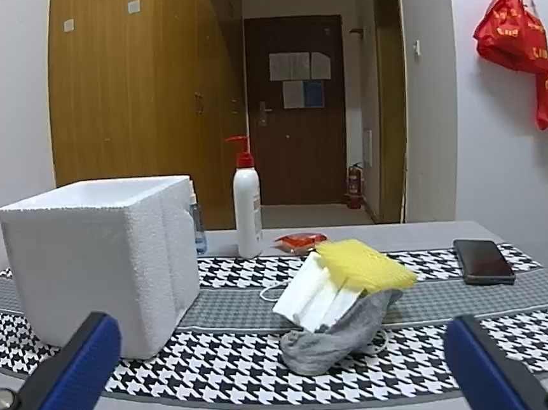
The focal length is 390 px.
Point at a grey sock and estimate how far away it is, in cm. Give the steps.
Pixel: (310, 355)
Edges: (284, 362), (384, 315)
Size in the image = √((384 - 284)² + (362 - 315)²) = 110 px
True size ≈ 10.3 cm
Distance from the camera = focal length · true size / size in the image = 390 · 10.3 / 110 = 36.5 cm
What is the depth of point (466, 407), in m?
0.265
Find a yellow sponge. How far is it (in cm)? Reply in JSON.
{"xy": [370, 271], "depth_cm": 42.1}
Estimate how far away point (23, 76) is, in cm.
141.8
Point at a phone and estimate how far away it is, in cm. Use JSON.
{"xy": [479, 257], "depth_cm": 55.0}
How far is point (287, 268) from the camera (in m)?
0.603
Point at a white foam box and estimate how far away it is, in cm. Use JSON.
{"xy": [109, 246], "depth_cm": 33.1}
